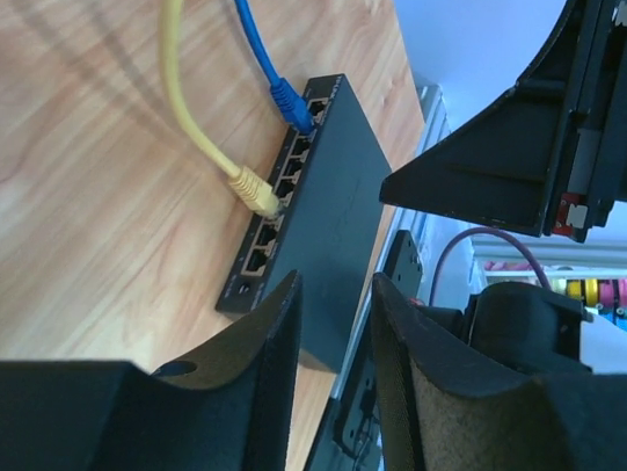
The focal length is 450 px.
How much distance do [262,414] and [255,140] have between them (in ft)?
0.613

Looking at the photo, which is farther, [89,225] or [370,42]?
[370,42]

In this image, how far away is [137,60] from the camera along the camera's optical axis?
0.179m

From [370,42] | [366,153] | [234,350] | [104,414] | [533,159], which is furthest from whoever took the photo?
[370,42]

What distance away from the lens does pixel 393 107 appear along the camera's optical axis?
41.2cm

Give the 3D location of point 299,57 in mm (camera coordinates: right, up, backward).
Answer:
(-8, 109, -276)

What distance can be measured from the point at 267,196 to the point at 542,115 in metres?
0.132

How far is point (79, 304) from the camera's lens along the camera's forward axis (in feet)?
0.536

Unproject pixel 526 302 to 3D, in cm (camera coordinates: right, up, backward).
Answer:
(15.2, -4.8, -31.5)

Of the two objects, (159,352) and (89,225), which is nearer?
(89,225)

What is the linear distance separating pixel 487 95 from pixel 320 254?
15.08 inches

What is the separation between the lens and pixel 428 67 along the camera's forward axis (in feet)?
1.709

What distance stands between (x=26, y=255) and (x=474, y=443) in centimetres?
14.8

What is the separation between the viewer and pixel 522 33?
0.454m

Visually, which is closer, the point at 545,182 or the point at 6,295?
the point at 6,295

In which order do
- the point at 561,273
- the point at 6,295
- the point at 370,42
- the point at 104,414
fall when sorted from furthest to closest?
the point at 561,273, the point at 370,42, the point at 6,295, the point at 104,414

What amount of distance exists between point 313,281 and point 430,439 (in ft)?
0.641

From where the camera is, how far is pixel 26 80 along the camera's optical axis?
0.145 metres

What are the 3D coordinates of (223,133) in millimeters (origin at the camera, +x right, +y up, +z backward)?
(-44, 50, -223)

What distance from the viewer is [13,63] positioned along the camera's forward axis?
142 mm

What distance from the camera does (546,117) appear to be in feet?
0.619

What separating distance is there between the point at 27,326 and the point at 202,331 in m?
0.079

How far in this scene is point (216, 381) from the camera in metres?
0.071
